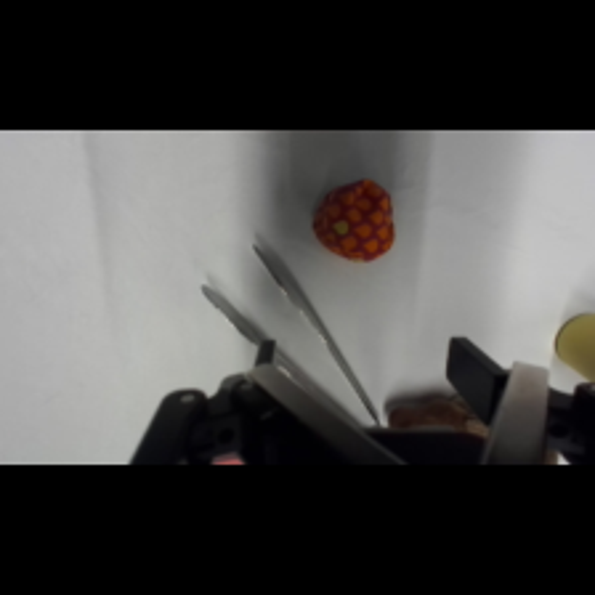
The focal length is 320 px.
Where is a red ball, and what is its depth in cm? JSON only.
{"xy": [354, 221], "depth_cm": 24.6}
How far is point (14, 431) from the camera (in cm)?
33.8
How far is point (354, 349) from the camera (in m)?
0.327
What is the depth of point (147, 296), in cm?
30.9
